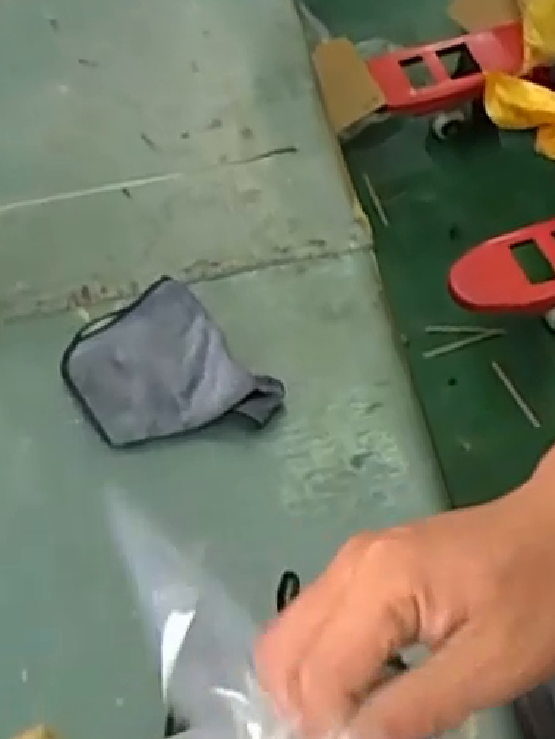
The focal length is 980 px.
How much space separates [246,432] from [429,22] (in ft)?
5.497

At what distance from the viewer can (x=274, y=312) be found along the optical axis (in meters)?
0.960

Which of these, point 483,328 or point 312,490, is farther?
point 483,328

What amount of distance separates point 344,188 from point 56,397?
37.2 centimetres

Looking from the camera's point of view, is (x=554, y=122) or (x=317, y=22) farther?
(x=317, y=22)

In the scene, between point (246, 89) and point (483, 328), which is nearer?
point (246, 89)

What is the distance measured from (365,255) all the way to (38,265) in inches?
13.09

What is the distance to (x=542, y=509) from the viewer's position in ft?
1.240

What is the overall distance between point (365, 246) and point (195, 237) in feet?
0.578

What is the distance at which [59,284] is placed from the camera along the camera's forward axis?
100.2cm

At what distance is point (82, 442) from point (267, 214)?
306 mm

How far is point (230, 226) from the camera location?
1.017m

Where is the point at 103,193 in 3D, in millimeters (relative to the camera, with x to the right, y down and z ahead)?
(-187, -191, 1051)

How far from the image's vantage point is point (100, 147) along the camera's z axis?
1075 millimetres

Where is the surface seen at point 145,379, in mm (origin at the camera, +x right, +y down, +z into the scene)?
(-118, 7, 900)

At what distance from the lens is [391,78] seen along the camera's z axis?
6.013 feet

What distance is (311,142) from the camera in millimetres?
1080

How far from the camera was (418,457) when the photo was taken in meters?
0.860

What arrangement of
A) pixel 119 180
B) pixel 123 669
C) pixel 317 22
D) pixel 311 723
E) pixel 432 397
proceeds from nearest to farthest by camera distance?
pixel 311 723 → pixel 123 669 → pixel 119 180 → pixel 432 397 → pixel 317 22

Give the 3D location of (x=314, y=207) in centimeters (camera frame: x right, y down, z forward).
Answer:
(3.9, -17.5, 102.8)

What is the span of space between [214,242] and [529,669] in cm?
71.2

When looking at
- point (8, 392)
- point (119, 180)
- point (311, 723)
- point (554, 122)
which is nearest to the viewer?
point (311, 723)

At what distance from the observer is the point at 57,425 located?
0.926 m
